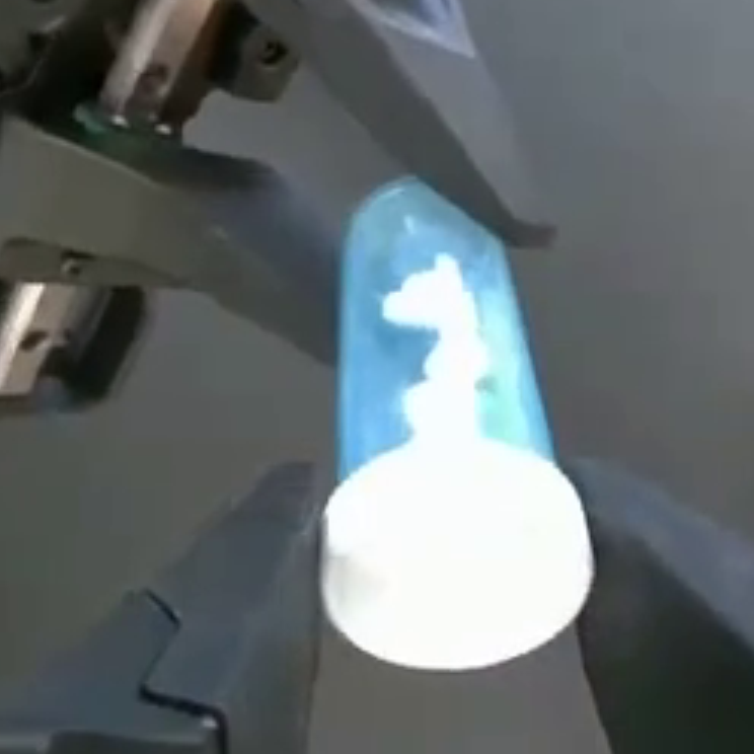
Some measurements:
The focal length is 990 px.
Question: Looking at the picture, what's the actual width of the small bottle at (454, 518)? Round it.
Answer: Somewhere near 2 centimeters.

